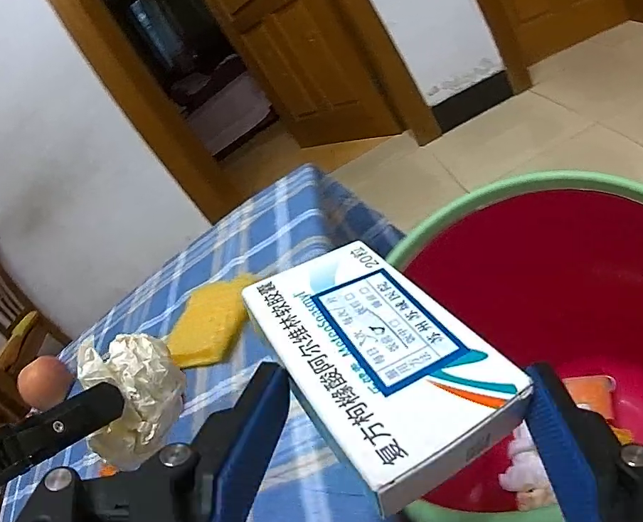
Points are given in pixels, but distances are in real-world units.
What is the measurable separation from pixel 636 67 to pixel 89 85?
2.073m

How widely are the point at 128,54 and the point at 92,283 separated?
3.318 feet

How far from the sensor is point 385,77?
149.0 cm

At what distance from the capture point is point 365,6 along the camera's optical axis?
133.8 cm

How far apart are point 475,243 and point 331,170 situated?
173.4 centimetres

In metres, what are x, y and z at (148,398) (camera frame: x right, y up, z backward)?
(-0.086, -0.065, -0.193)

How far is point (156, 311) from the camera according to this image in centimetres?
45.3

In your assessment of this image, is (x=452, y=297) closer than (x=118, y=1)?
Yes

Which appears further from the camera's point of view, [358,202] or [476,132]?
[476,132]

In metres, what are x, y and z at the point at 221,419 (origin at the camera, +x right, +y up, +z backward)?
(-0.024, -0.036, -0.094)

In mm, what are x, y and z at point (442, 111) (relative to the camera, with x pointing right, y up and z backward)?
(450, 581, -1572)

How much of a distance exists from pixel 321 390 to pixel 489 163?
1.356 meters

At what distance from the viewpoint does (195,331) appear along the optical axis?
0.329 metres

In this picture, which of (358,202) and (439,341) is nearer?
(439,341)

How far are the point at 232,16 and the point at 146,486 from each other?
2.312 meters

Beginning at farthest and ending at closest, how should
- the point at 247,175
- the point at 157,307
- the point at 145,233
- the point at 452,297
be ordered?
the point at 247,175 > the point at 145,233 > the point at 157,307 > the point at 452,297

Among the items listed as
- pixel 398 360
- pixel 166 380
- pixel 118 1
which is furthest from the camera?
pixel 118 1

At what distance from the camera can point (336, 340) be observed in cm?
11.9

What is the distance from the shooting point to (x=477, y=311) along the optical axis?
346 millimetres

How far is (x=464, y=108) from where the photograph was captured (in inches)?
61.64

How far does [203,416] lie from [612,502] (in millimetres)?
265

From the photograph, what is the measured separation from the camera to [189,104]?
3.536 meters

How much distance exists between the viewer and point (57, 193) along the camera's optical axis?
5.261 ft
